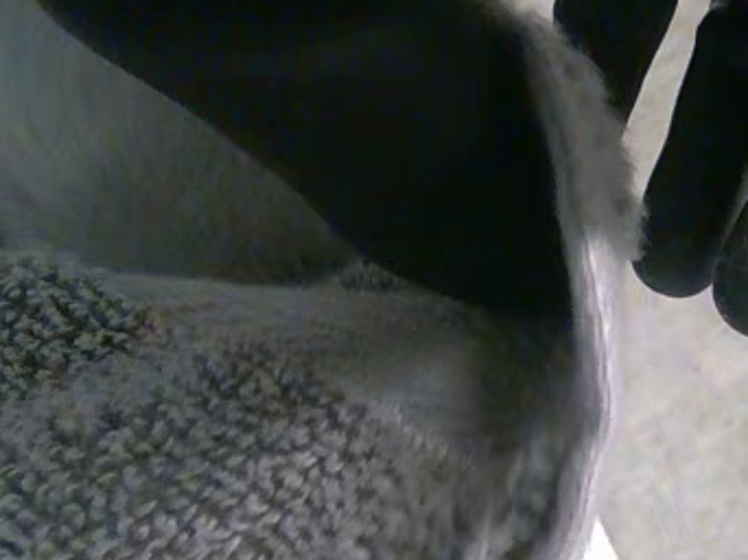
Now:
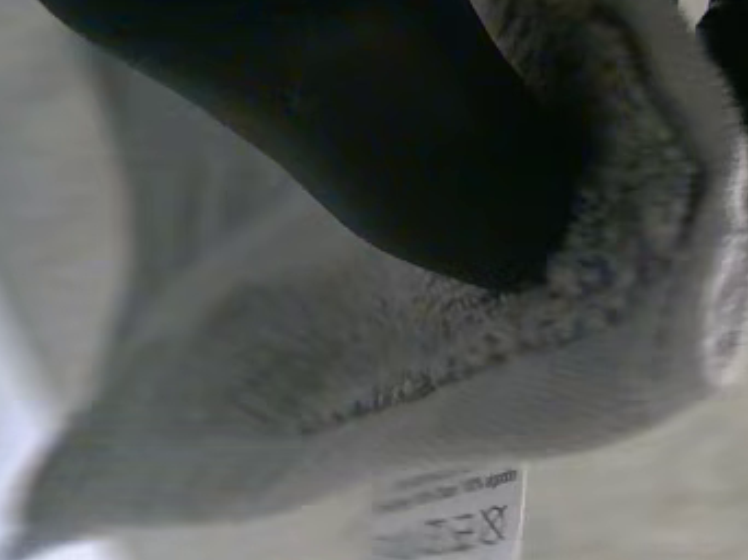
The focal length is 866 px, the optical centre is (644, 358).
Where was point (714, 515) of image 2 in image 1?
out of view
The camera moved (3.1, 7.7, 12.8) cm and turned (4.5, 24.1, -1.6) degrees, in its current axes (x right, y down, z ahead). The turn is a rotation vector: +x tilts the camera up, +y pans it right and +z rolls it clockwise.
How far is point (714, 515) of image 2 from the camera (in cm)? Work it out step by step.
Same point in image 1: out of view, so can't triangulate
Estimated depth ≈ 61.2 cm
